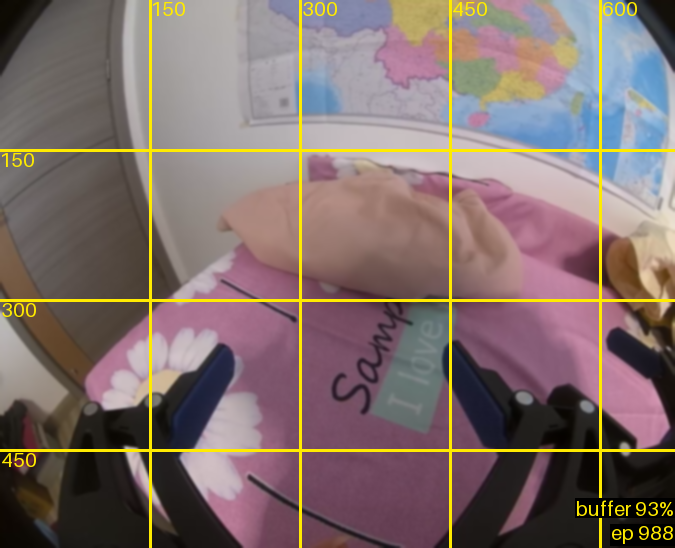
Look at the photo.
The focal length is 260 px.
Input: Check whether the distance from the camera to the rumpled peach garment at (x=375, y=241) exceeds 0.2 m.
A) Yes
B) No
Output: A
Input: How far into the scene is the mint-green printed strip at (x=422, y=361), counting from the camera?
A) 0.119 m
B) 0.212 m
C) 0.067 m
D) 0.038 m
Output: B
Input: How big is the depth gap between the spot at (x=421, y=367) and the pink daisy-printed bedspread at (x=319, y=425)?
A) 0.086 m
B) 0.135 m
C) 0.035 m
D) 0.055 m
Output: C
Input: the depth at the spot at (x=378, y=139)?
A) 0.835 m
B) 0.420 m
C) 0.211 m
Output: B
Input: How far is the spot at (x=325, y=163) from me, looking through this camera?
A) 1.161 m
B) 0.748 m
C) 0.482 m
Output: C
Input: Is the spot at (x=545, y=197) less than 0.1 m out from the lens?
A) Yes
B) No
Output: B
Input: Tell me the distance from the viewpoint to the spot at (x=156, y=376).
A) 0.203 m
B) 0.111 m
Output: A
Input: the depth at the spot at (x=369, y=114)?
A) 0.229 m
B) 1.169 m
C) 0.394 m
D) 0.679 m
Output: C
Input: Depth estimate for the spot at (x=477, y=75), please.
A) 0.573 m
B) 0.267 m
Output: B
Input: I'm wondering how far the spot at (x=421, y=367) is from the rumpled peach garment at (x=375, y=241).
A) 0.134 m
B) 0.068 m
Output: A
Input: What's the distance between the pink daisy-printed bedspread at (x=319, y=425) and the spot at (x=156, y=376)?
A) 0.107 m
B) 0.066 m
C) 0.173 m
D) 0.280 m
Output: C
